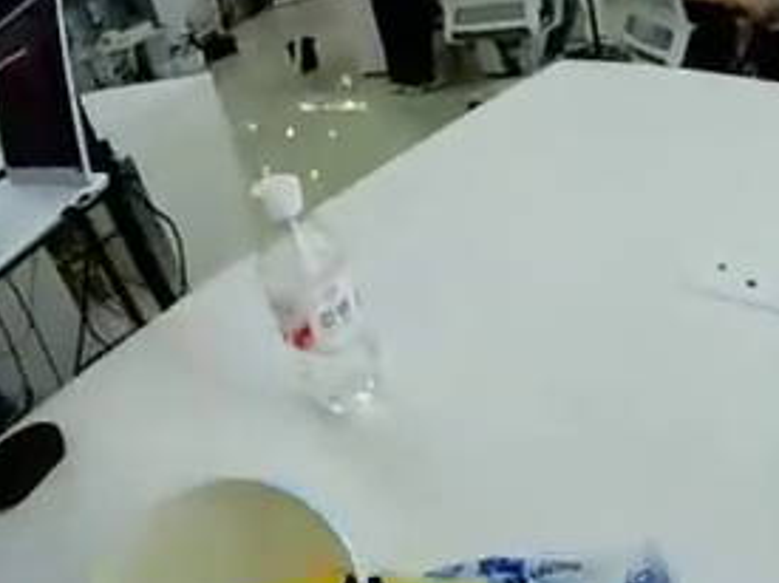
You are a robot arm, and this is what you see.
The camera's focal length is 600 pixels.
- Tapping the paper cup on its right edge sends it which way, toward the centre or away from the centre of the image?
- away from the centre
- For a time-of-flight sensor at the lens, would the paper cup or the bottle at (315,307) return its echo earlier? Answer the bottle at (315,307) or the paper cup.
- the paper cup
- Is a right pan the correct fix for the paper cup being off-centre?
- no
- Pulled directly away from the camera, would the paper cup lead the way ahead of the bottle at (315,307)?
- no
